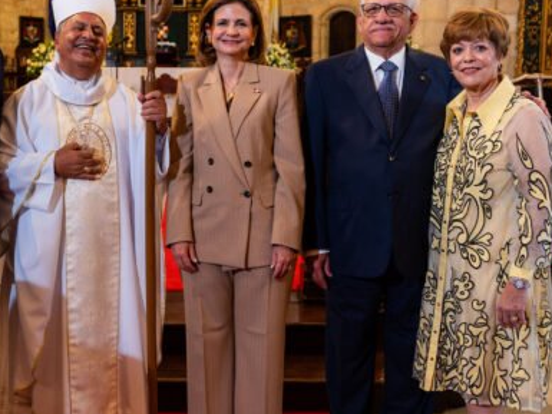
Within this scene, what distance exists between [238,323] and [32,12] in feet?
42.9

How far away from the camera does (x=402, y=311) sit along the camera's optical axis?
260 cm

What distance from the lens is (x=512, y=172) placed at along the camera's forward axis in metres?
2.28

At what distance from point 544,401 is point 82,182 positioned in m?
1.66

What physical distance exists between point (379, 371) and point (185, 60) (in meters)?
11.5

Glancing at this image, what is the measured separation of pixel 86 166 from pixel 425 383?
4.45ft

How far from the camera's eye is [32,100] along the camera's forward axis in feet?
7.83

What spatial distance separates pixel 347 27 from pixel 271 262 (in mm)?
12410

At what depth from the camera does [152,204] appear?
7.90ft

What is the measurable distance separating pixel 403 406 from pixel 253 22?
1466 millimetres

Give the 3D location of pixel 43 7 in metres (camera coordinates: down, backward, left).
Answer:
(-4.15, -13.93, 4.82)

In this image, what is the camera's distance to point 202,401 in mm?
2483

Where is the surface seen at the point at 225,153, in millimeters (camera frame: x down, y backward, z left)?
(-181, -2372, 174)

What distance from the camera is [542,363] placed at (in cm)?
240

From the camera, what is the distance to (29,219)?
7.81 ft

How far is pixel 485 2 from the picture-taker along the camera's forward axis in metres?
10.5

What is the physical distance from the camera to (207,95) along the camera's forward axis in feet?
7.89

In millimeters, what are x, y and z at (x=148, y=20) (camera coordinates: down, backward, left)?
(-667, -2447, 457)
